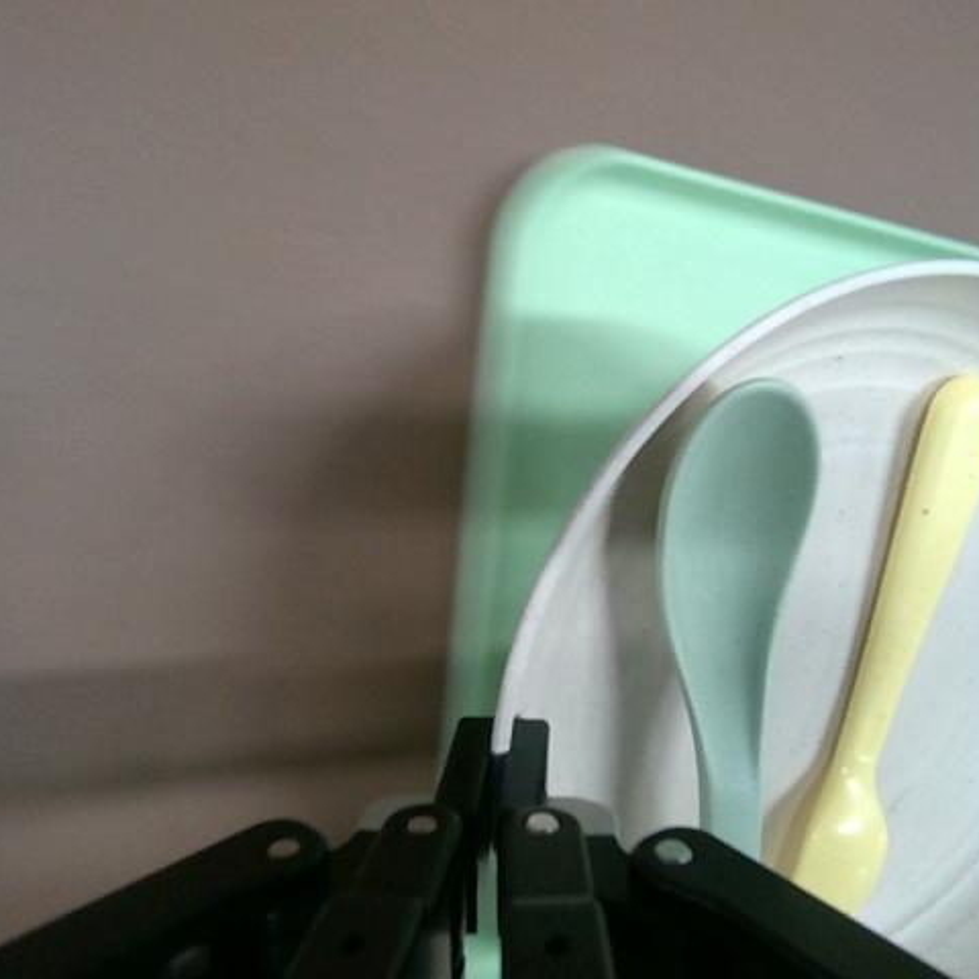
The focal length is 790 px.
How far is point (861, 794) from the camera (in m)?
0.195
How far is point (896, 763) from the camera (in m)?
0.206
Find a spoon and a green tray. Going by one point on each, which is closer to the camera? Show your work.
Spoon: pixel (741, 484), depth: about 16.2 cm
Green tray: pixel (633, 260), depth: about 23.1 cm
Depths: 16.2 < 23.1
Closer: spoon
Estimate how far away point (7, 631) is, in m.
0.182
